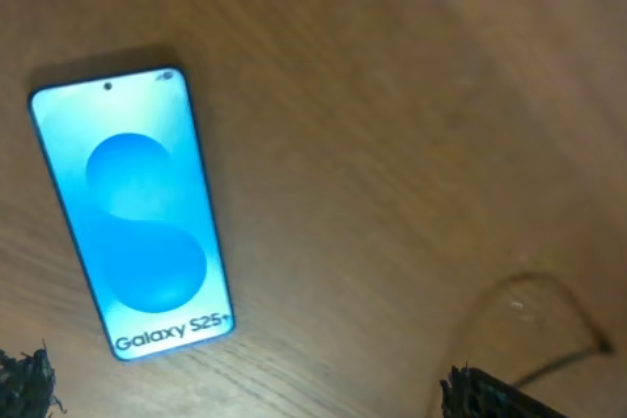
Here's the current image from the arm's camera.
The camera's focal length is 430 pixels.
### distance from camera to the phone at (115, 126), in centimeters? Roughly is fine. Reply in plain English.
The estimated depth of the phone at (115, 126) from the camera is 21 cm.

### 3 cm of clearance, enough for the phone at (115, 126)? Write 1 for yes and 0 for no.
0

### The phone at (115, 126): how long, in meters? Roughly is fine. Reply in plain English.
The span of the phone at (115, 126) along its longest direction is 0.16 m.

